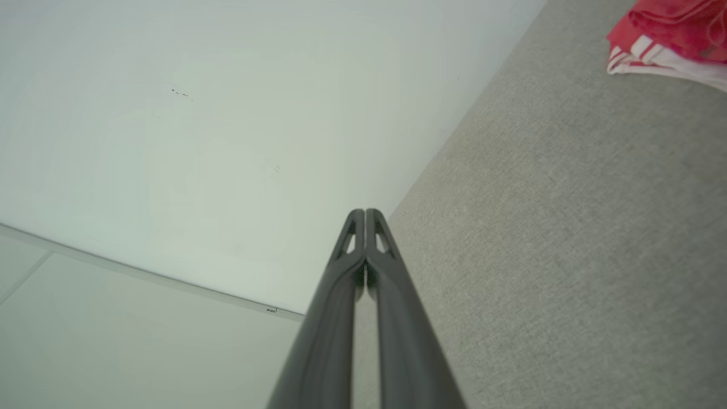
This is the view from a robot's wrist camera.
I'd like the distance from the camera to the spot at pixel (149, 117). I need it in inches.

24.8 inches

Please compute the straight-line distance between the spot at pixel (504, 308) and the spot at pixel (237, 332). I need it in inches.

42.6 inches

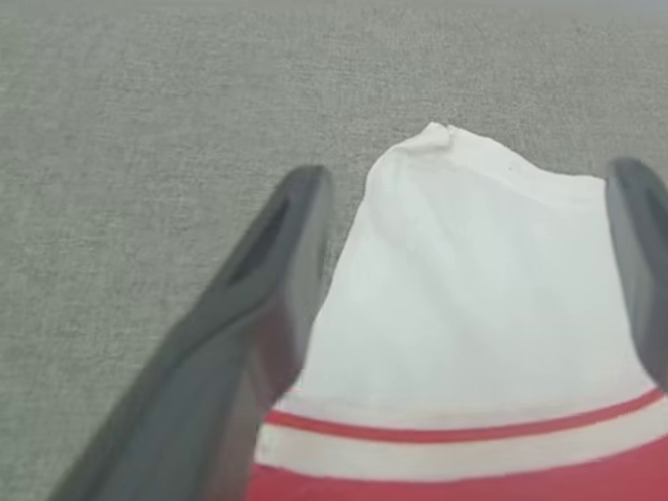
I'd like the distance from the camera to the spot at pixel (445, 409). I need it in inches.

8.7 inches

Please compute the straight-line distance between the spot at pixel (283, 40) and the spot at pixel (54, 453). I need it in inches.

7.4 inches

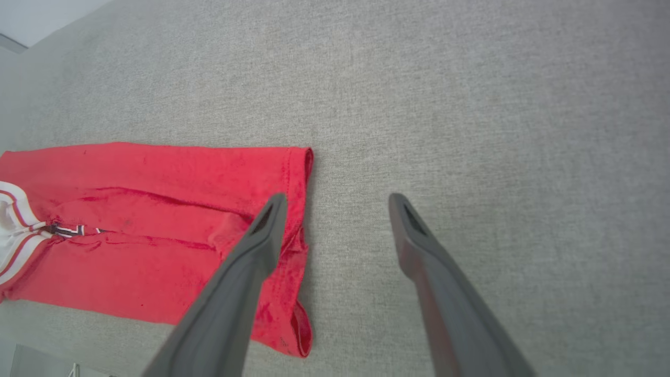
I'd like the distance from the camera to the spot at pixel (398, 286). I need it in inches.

6.1 inches

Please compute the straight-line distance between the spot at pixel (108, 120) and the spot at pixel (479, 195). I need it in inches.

13.8 inches

